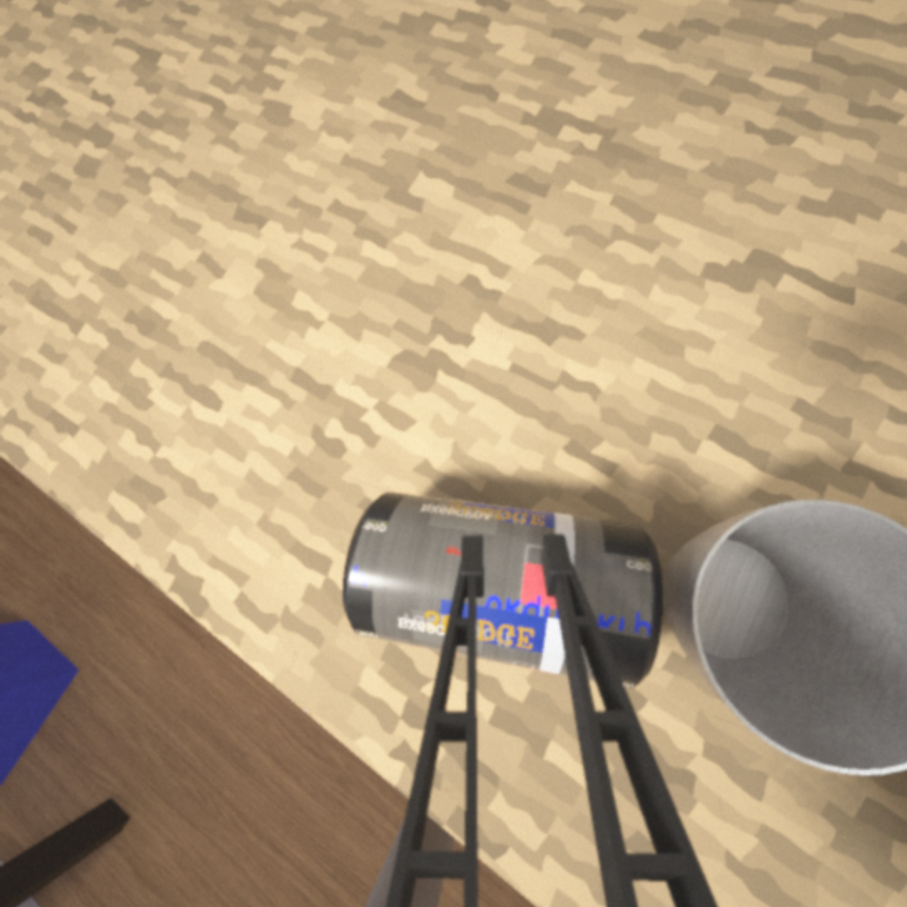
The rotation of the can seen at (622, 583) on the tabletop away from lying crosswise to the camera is 8 degrees.
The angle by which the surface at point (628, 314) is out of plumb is 90 degrees.
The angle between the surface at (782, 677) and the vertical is 12 degrees.
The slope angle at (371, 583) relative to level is 10 degrees.
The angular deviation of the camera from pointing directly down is 16 degrees.
